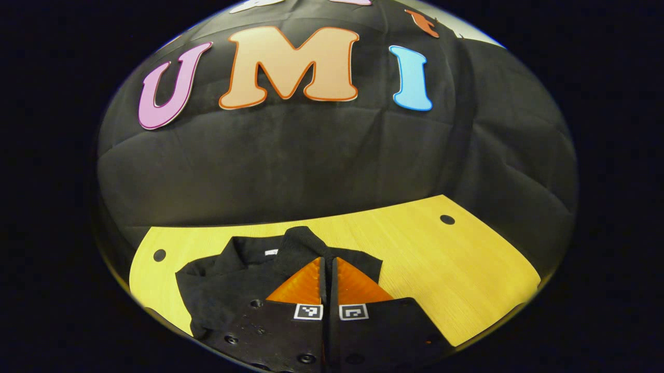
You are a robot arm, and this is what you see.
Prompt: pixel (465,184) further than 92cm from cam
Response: Nope

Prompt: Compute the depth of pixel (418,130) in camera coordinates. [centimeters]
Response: The depth is 43.0cm.

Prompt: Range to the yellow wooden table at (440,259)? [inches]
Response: 11.5in or so.

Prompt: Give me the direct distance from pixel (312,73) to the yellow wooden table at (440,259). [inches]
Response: Estimated: 22.3in.

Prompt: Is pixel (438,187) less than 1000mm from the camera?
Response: Yep

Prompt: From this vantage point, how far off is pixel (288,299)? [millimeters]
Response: It's 72mm away.

